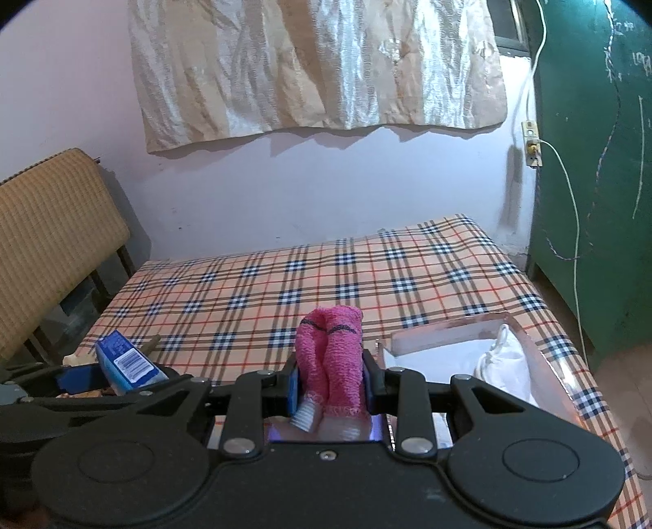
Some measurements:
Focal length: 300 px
What distance separates pixel (510, 309) from the camera? (in centimeters)
=> 39.7 cm from the camera.
Camera-to-pixel (443, 153) range? (in centimeters)
=> Approximately 91.0 cm.
I'm trying to figure out if pixel (232, 198) or pixel (471, 138) is closer to the camera. Which?
=> That would be pixel (471, 138).
what depth is pixel (394, 335) at
(in centimeters)
=> Roughly 36.2 cm from the viewpoint.
How far would I have to move to get from pixel (232, 198) to pixel (510, 309) in a straight line? (in centimeters)
=> Around 96.6 cm, point to point.
camera to pixel (264, 102) longer than camera to pixel (190, 353)? Yes or no?
=> yes
Taking depth into account, what's the distance between pixel (190, 353) and pixel (471, 138)? (in centimeters)
=> I get 102.9 cm.
How far off is pixel (264, 102) from pixel (394, 335)? (in centimeters)
=> Roughly 86.2 cm in a straight line.
